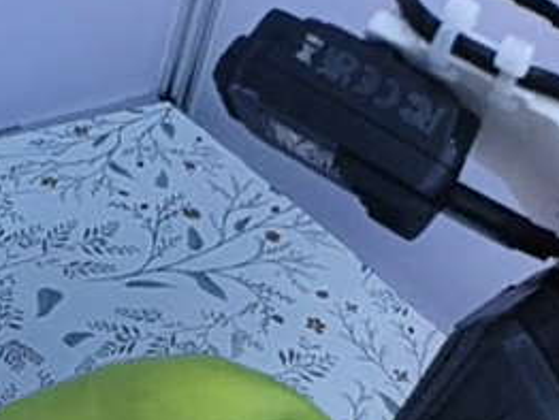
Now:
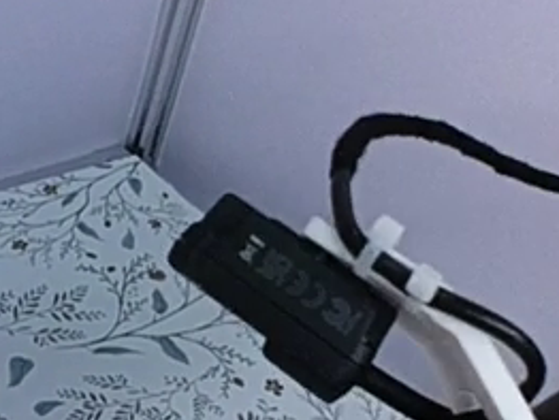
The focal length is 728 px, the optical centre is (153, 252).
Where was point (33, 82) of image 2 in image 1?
[63, 21]
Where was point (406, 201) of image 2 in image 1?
hidden
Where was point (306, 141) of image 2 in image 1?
hidden
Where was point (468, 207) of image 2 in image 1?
hidden
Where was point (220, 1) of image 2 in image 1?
out of view
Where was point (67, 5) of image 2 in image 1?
out of view
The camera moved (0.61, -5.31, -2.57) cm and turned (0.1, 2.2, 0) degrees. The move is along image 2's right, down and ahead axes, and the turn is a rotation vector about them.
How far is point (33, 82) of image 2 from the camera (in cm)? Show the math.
In image 1: (63, 21)
Lens distortion: too large to triangulate
Estimated depth ≈ 68.6 cm
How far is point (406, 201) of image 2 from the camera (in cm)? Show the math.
In image 1: hidden, so can't triangulate
Estimated depth ≈ 62.8 cm
